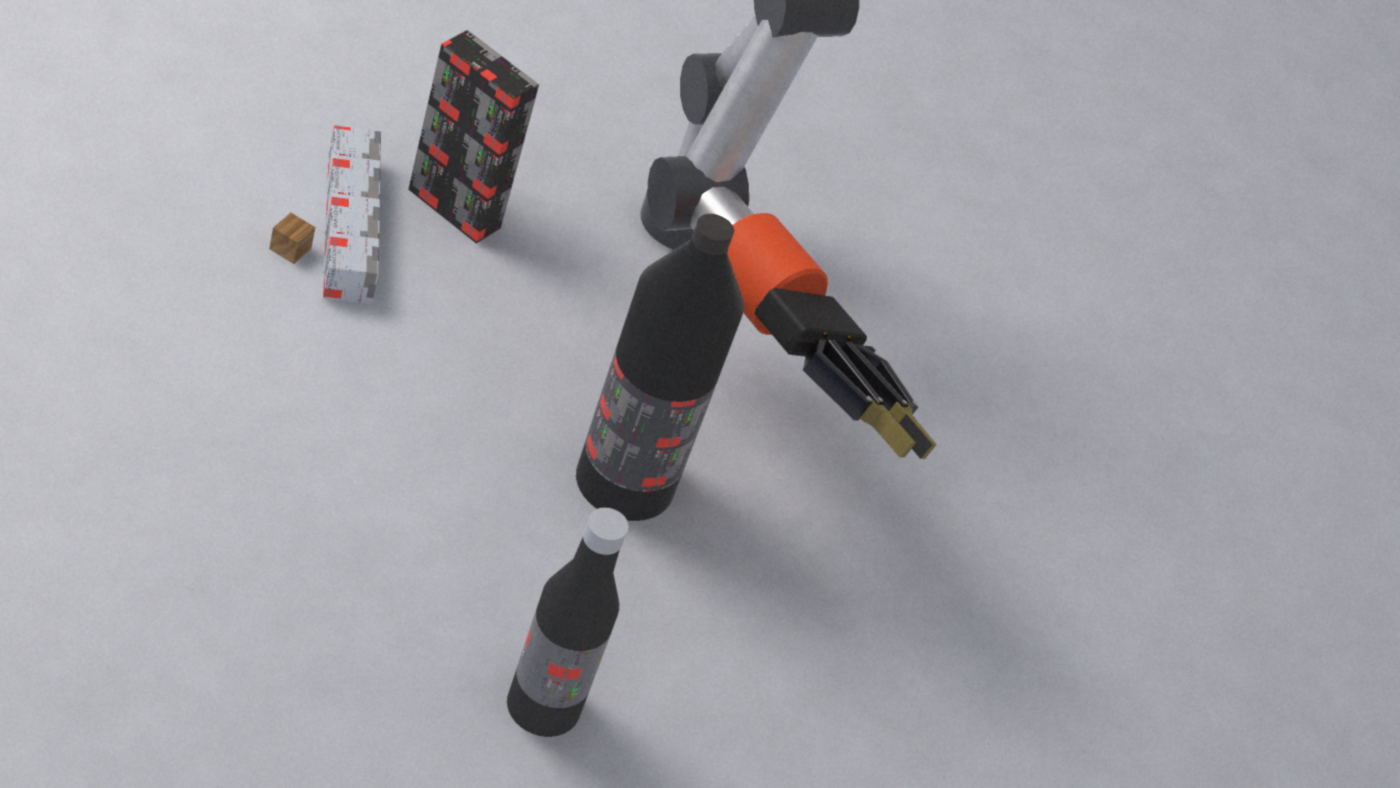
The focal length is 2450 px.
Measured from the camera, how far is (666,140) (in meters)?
2.442

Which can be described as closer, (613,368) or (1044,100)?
(613,368)

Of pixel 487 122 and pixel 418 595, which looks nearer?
pixel 418 595

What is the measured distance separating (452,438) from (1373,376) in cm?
96.4

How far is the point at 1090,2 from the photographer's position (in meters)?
2.788

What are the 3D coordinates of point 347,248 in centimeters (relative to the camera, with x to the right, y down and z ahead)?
(-31.2, -12.9, 217.3)

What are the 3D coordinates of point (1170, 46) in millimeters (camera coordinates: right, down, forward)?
(531, -392, 2770)

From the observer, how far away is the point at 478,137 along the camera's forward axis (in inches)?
86.66

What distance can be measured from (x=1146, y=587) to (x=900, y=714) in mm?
302

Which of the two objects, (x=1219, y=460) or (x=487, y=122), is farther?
(x=1219, y=460)

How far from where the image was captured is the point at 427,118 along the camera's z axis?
2.233 m

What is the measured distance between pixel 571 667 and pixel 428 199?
0.600m

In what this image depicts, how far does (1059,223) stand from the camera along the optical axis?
2.509 m

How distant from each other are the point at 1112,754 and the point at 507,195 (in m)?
0.743

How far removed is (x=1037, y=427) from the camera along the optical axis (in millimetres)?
2300

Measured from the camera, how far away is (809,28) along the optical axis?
206.3 cm

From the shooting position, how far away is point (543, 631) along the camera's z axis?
184.5 centimetres
